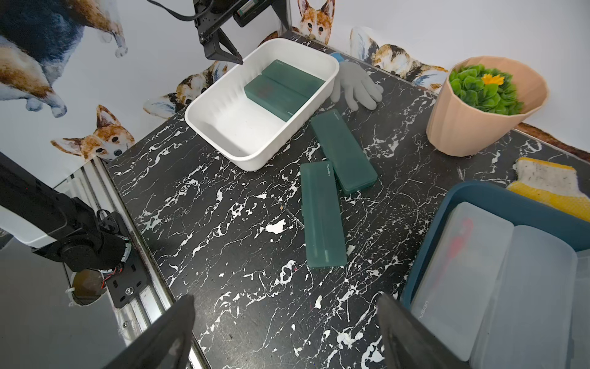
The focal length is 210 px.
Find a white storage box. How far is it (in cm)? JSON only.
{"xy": [240, 128], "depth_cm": 54.6}
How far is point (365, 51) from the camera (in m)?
0.610
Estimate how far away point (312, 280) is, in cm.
36.3
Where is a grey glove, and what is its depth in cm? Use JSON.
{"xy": [361, 89], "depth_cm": 51.3}
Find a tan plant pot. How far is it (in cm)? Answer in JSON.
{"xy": [464, 129], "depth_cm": 35.6}
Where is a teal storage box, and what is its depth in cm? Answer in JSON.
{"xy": [322, 222], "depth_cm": 37.9}
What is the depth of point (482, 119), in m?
0.325
